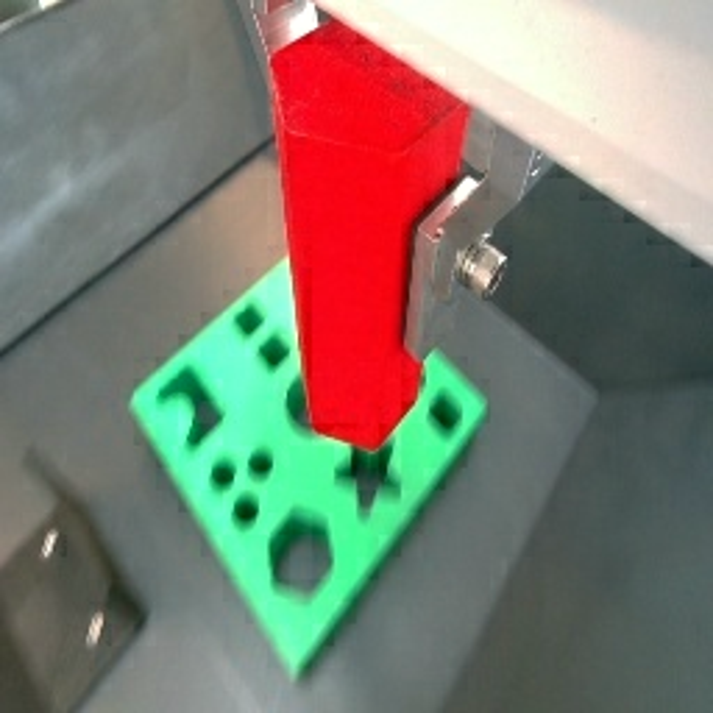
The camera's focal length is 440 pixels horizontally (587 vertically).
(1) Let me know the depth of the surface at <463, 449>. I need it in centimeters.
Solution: About 43 centimeters from the camera.
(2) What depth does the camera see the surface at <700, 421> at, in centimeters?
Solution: Estimated at 35 centimeters.
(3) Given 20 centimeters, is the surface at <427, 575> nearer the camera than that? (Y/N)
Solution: N
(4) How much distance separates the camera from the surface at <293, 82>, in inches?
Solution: 4 inches, roughly.
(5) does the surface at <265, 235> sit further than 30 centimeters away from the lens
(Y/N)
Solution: Y
